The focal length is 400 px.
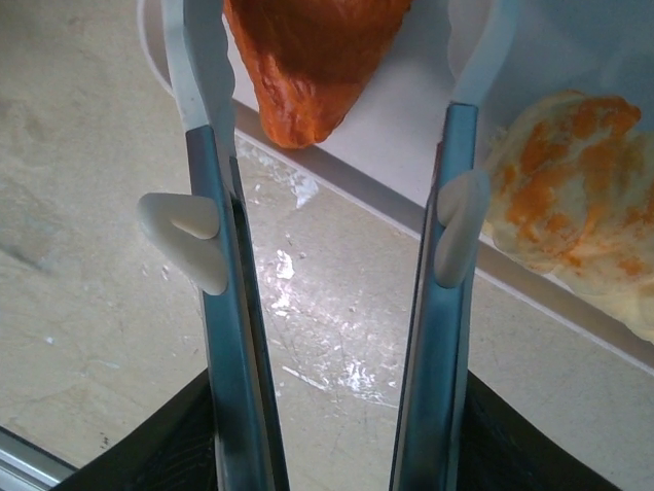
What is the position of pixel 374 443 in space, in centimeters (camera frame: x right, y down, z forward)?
(2.7, 11.0, 22.3)

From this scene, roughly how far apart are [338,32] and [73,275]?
0.19 m

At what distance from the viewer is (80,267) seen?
8.68 inches

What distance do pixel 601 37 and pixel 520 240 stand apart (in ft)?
0.27

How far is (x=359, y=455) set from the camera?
0.23 m

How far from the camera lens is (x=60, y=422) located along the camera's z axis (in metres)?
0.26

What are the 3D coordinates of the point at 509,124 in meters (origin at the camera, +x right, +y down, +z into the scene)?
(0.073, -0.049, 0.160)

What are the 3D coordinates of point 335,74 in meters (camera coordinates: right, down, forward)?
(0.003, -0.057, 0.134)

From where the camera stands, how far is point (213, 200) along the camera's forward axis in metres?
0.09

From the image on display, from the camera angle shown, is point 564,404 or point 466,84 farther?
point 564,404

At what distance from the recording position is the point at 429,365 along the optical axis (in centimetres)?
7.4

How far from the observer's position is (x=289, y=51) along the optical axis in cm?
12.8

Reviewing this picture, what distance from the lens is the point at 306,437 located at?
9.07 inches

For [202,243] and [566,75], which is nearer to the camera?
[202,243]

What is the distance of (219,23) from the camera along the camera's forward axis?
4.19 inches

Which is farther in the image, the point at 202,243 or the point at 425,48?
the point at 425,48

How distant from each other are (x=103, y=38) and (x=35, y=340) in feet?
0.59

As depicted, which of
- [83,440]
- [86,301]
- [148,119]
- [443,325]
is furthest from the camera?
[83,440]

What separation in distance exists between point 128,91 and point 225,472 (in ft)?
0.57

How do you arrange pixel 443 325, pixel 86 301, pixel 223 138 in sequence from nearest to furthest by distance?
pixel 443 325 → pixel 223 138 → pixel 86 301

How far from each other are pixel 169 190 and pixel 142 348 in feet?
0.32

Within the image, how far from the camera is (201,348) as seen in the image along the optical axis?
8.80 inches
